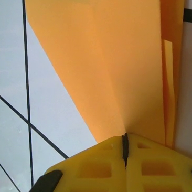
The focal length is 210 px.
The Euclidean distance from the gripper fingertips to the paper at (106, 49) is 5 centimeters.
